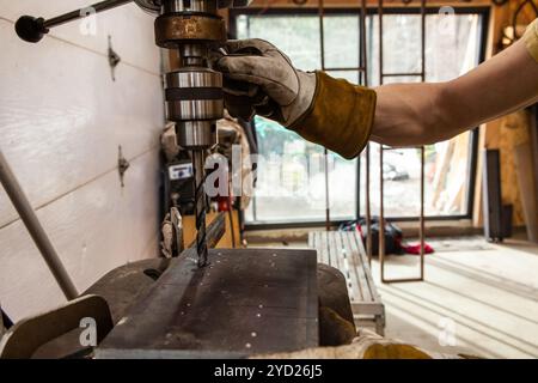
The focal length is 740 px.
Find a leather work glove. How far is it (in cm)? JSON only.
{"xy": [295, 97], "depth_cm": 99.7}
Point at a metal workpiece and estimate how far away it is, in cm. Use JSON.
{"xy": [222, 309], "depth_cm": 82.4}
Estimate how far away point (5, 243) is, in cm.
112.5
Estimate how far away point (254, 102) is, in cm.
102.2
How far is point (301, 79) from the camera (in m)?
0.999
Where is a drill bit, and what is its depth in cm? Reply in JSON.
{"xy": [200, 206], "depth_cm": 91.7}
